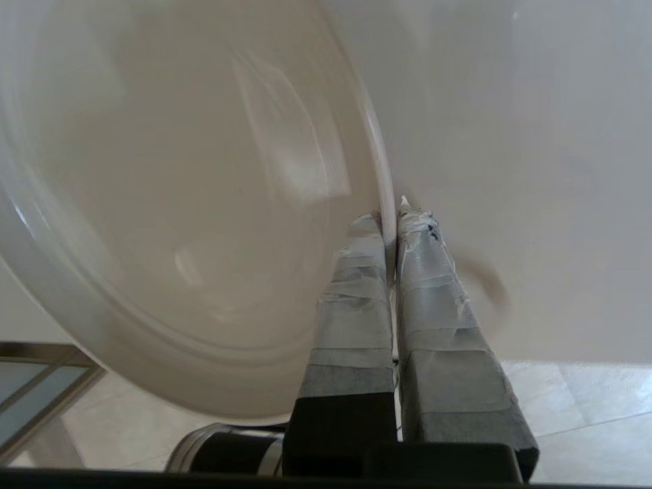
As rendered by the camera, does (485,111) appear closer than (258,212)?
Yes

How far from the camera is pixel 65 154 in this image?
210 millimetres

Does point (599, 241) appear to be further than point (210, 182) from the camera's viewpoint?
No

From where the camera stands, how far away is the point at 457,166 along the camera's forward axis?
0.535 feet

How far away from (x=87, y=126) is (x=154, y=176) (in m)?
0.035

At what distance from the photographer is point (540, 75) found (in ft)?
0.468

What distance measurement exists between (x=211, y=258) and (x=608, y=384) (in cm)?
134.3

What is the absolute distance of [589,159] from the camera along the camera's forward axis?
0.488ft

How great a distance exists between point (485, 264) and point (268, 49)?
0.119m

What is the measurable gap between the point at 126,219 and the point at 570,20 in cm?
20.2

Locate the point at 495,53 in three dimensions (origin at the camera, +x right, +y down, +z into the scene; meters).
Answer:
(0.058, -0.065, 0.144)

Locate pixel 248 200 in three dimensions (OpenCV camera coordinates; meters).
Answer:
(-0.034, -0.020, 0.198)

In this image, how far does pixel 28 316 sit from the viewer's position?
27.6cm

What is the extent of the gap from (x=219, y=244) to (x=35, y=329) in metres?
0.151

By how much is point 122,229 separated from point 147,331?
52mm

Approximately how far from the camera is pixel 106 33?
18.7 cm

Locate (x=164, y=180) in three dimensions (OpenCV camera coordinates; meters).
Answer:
(-0.075, -0.030, 0.210)

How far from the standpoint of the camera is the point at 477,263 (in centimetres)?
17.7

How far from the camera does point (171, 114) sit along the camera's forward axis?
197 mm

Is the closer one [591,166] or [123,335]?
[591,166]

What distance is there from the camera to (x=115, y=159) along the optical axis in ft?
0.695
